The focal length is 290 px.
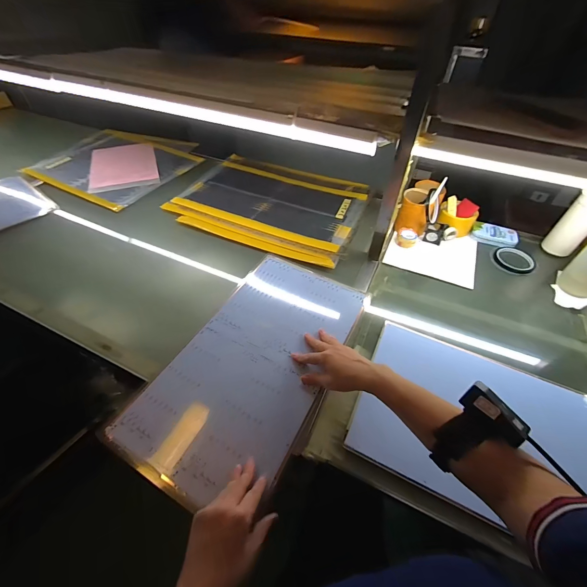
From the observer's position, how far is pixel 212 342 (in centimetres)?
57.2

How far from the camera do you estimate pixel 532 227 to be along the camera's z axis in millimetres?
1382

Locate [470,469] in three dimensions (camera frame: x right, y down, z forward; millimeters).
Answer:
(203, 202, 336)

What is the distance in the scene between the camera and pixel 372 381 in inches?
16.97

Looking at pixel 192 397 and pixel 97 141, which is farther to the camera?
pixel 97 141

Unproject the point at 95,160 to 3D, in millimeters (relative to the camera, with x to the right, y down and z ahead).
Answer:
(-740, -497, 1094)

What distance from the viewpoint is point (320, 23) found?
1.66 m

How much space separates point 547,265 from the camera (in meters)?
0.75

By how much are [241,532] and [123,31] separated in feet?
5.53

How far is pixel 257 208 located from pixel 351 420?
650 millimetres

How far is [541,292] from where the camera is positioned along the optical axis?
0.70 m

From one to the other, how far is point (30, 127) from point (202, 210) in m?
1.54

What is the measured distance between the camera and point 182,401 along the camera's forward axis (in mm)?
491

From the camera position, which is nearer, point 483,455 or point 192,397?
point 483,455

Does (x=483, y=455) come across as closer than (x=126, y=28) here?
Yes

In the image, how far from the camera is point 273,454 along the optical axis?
0.44m

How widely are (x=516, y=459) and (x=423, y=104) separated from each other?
1.735 ft

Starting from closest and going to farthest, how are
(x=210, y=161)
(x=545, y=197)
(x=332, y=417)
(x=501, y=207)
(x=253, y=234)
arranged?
1. (x=332, y=417)
2. (x=253, y=234)
3. (x=210, y=161)
4. (x=501, y=207)
5. (x=545, y=197)

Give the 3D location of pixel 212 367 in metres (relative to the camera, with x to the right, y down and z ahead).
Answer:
(-0.146, 0.135, 0.532)

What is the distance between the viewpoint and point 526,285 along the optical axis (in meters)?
0.72

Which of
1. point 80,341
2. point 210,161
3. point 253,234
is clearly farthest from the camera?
point 210,161

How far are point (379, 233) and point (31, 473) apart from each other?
1420 millimetres

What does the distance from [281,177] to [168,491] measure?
921mm
